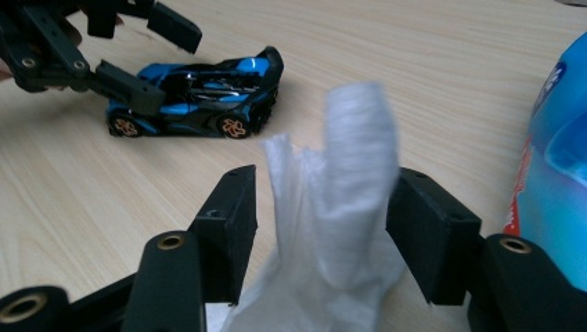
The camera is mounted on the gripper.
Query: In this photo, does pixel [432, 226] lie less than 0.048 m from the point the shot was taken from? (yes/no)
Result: No.
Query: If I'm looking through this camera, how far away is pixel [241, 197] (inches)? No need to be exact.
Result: It's 3 in away.
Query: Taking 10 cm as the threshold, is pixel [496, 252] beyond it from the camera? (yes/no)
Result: No.
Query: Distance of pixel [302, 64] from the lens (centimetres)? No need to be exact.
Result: Close to 27 cm.
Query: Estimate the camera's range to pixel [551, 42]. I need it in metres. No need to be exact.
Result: About 0.23 m.
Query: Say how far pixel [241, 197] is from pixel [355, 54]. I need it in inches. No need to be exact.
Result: That's roughly 9 in.
